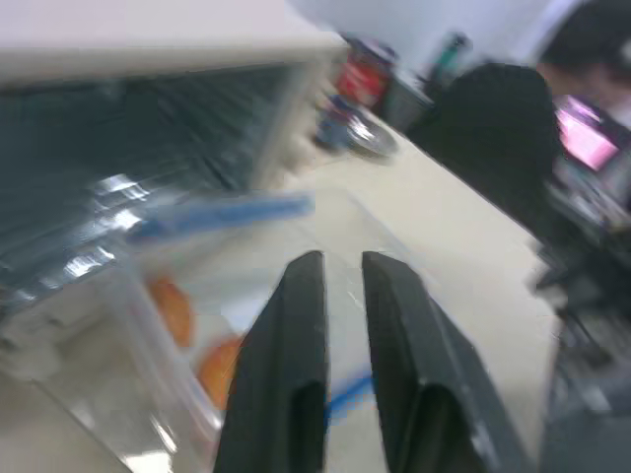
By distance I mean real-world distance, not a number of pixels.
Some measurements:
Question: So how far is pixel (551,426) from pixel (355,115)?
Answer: ~0.555 m

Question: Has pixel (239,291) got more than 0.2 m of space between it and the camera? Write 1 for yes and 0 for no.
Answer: 1

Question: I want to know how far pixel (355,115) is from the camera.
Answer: ~0.709 m

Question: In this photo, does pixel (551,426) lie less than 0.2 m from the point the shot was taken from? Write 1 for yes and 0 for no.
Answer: 0

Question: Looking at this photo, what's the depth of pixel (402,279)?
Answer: ~0.077 m

